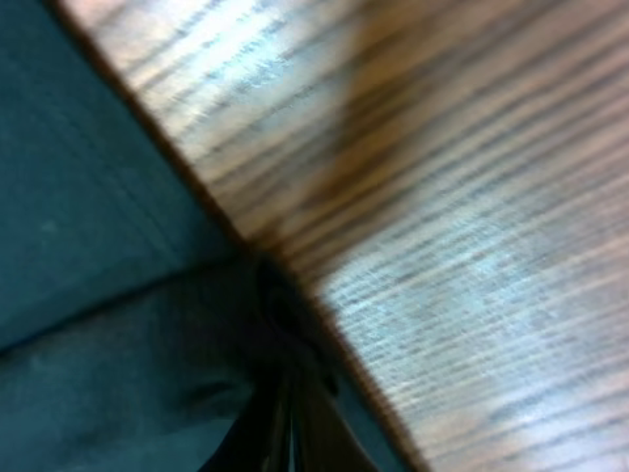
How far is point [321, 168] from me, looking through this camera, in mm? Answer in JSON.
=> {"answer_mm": 91}
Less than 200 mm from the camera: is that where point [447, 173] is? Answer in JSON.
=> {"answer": true}
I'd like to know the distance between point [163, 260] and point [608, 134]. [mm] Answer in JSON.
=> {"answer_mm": 100}
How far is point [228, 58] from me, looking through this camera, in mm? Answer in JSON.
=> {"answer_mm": 82}
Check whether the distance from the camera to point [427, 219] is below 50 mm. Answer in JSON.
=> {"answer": false}
